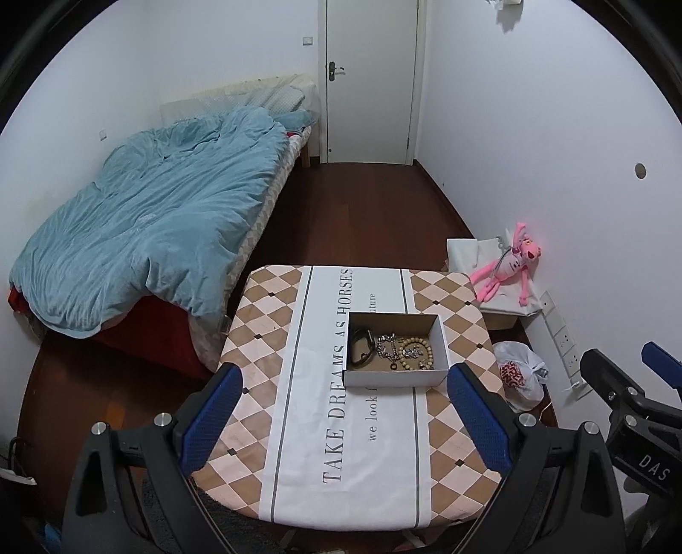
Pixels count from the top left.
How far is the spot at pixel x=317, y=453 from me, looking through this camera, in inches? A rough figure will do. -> Around 14 in
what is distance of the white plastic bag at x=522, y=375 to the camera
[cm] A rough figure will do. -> Around 69 cm
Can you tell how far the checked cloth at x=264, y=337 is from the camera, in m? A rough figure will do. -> Around 0.51 m
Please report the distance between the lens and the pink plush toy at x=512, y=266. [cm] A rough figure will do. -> Around 90 cm
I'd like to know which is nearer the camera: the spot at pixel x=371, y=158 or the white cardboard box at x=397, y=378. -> The white cardboard box at x=397, y=378
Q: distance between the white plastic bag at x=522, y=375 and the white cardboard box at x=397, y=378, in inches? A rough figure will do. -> Around 24 in
